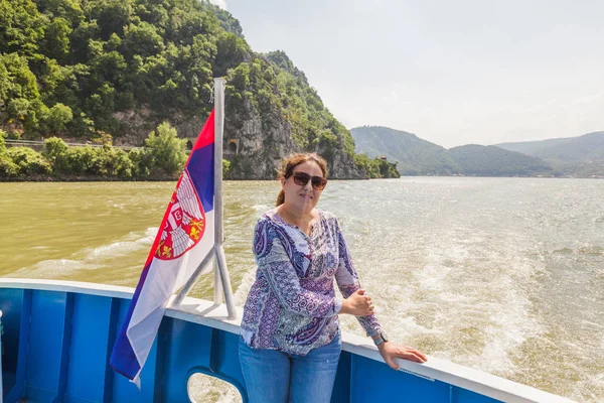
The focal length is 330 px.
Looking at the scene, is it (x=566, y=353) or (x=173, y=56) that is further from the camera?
(x=173, y=56)

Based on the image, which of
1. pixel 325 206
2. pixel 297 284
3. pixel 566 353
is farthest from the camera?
pixel 325 206

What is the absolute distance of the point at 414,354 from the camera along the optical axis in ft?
4.92

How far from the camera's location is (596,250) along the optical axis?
10750 millimetres

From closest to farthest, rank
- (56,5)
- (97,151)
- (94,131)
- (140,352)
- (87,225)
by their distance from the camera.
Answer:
(140,352), (87,225), (97,151), (94,131), (56,5)

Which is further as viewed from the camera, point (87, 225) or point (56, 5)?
point (56, 5)

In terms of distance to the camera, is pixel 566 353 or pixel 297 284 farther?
pixel 566 353

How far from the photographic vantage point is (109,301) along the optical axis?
7.41 feet

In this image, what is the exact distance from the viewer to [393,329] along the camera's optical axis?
4.93m

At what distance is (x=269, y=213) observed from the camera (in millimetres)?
1516

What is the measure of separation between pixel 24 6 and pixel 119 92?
68.2 ft

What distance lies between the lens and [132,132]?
62.4 meters

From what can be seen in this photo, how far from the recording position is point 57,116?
161ft

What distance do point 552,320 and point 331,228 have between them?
18.8 ft

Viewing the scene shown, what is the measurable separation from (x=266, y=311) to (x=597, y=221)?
2390 centimetres

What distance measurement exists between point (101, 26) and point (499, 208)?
87322 mm

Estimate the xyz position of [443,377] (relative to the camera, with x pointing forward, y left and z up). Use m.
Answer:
(1.42, -0.61, -0.76)

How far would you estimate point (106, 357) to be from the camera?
2.22 metres

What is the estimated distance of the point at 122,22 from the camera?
75.9m

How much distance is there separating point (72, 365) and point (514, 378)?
4.46 metres

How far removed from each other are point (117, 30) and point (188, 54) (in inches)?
638

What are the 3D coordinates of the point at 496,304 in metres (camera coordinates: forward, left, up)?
(5.95, -3.54, -1.87)

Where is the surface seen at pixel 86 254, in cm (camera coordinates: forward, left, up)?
(777, 512, -125)
